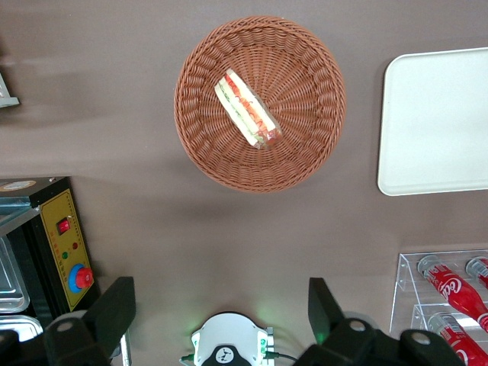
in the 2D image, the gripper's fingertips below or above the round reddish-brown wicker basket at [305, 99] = below
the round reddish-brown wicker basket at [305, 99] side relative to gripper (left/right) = right
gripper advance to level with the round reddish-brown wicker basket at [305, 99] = 399 mm
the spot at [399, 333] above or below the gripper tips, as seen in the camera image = below
